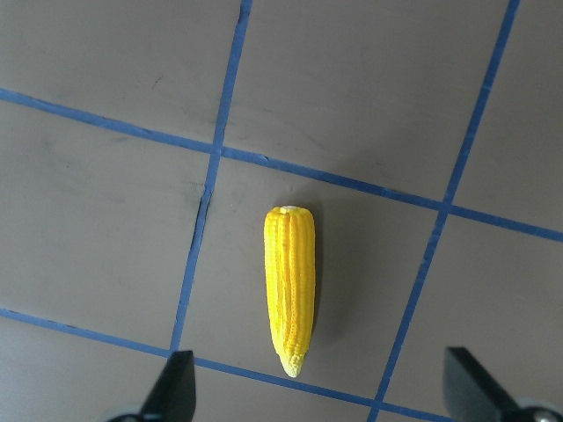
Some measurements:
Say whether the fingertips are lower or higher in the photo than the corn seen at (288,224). Lower.
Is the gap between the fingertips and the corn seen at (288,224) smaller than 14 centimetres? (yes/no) No.
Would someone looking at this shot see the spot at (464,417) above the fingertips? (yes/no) No.
